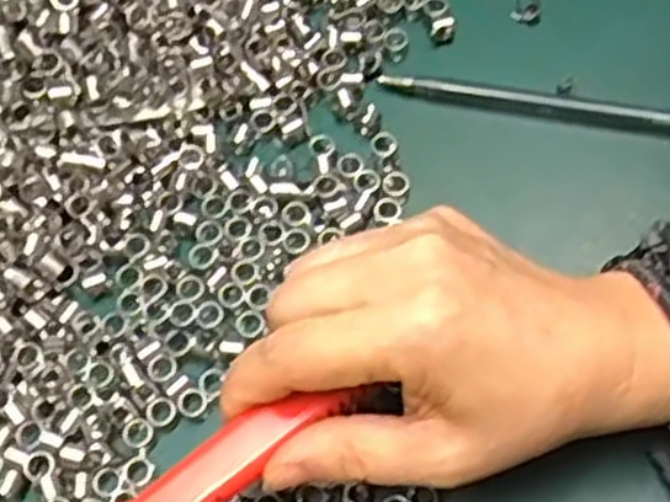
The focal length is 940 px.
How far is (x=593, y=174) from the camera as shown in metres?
0.367

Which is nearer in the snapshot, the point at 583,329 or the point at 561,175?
the point at 583,329

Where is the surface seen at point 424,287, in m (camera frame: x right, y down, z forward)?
(0.024, 0.010, 0.249)

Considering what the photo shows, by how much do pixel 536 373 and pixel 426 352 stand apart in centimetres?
3.3

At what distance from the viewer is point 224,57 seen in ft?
1.280

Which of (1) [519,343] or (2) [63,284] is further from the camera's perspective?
(2) [63,284]

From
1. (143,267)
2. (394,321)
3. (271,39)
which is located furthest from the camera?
(271,39)

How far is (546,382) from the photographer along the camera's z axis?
253 millimetres

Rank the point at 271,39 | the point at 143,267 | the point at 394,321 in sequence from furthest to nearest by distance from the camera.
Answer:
the point at 271,39, the point at 143,267, the point at 394,321

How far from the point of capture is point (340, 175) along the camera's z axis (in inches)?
14.48

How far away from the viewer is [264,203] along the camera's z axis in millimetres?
365

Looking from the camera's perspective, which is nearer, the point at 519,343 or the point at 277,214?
the point at 519,343

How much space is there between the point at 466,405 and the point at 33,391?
0.546ft

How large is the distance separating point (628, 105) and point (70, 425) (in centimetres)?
24.4

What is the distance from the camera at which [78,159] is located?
0.371 metres

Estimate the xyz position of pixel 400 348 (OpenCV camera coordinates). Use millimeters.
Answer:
(17, 26, 243)

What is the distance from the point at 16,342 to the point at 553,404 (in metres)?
0.199

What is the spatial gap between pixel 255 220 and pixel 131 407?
3.29 inches

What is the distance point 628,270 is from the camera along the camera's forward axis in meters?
0.297

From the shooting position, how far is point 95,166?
0.371 meters

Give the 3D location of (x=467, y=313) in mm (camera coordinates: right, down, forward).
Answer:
(35, 17, 248)

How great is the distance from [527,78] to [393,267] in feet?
0.528

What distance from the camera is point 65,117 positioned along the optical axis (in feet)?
1.222
